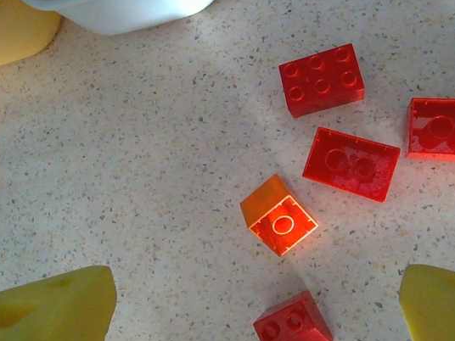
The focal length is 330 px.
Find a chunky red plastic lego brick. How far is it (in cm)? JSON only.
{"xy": [353, 164], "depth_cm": 19.0}
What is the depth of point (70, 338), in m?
0.072
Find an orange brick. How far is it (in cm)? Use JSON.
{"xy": [273, 215], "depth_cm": 19.7}
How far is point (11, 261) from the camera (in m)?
0.279
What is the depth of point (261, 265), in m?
0.217
